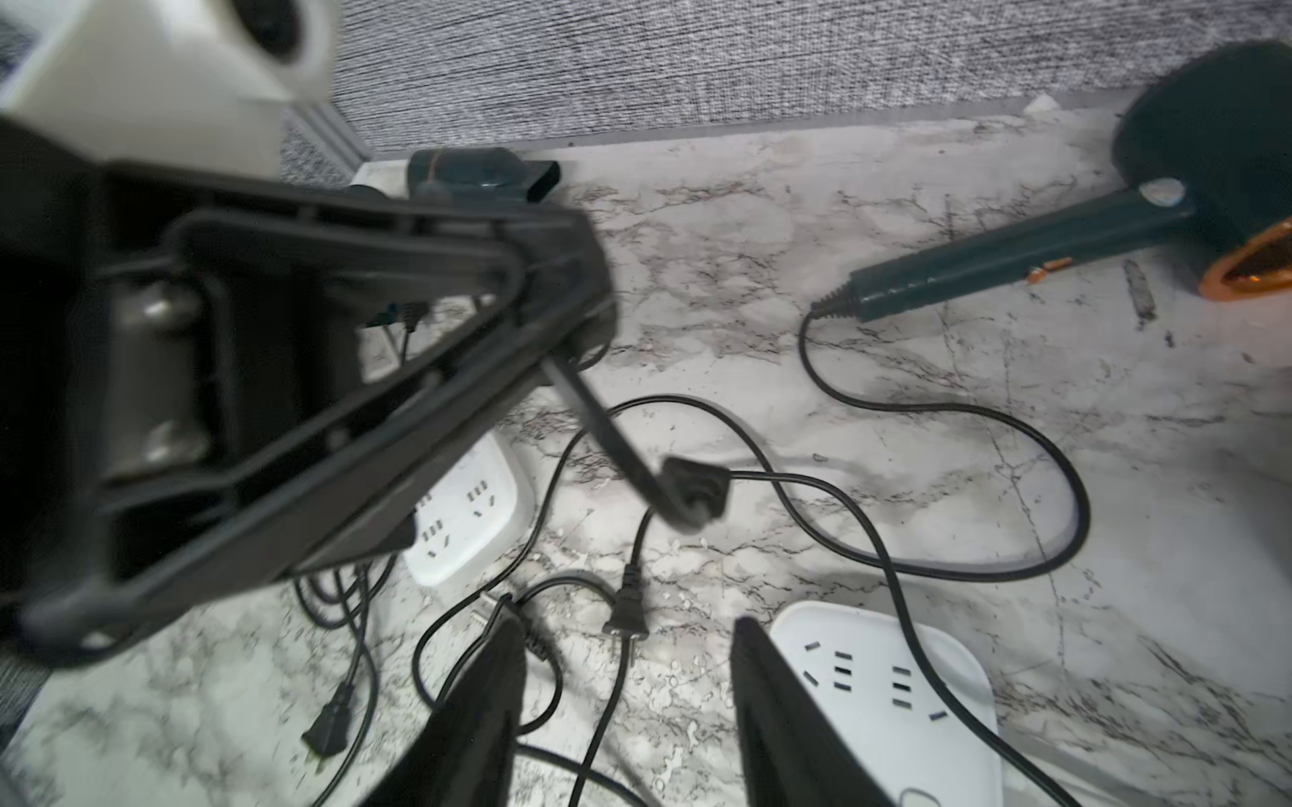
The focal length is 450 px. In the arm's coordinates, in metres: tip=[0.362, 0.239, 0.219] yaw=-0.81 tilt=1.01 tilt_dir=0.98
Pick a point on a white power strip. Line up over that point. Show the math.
White power strip: at (895, 691)
Going straight down, the gripper lands at: (744, 659)
Gap right in the picture ≈ 0.072 m
Gap up in the picture ≈ -0.012 m
Picture right, in the arm's axes = (cos(yaw), sin(yaw)) = (cos(-0.81), sin(-0.81)) = (0.689, -0.724)
Picture up, in the arm's axes = (-sin(yaw), cos(yaw)) = (0.724, 0.689)
Move = gap right · picture right + gap up · picture up = 0.072 · (0.689, -0.724) + (-0.012) · (0.724, 0.689) = (0.041, -0.060) m
New position = tip + move = (0.362, 0.239) + (0.041, -0.060) = (0.403, 0.179) m
Distance to move = √(0.041² + (-0.060)²) = 0.073 m
Lined up before the move (within 0.02 m)? 0.073 ≥ 0.02, so no
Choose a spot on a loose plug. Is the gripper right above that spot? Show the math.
Loose plug: at (626, 619)
Going straight down, the gripper lands at: (744, 659)
Gap right in the picture ≈ -0.067 m
Gap up in the picture ≈ 0.020 m
Picture right, in the arm's axes = (cos(yaw), sin(yaw)) = (cos(-0.81), sin(-0.81)) = (0.689, -0.724)
Picture up, in the arm's axes = (-sin(yaw), cos(yaw)) = (0.724, 0.689)
Move = gap right · picture right + gap up · picture up = -0.067 · (0.689, -0.724) + 0.020 · (0.724, 0.689) = (-0.032, 0.062) m
New position = tip + move = (0.362, 0.239) + (-0.032, 0.062) = (0.330, 0.301) m
Distance to move = √((-0.032)² + 0.062²) = 0.070 m
Lined up (within 0.02 m)? 0.070 ≥ 0.02, so no
